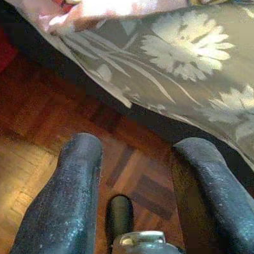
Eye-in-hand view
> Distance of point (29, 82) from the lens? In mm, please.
714 millimetres
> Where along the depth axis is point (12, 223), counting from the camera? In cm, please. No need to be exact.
64 centimetres
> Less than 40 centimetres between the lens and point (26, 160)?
no
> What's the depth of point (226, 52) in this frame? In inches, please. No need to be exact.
13 inches
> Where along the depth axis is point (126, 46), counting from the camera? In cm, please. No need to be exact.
37 centimetres
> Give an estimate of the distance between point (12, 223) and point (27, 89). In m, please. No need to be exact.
0.35 metres
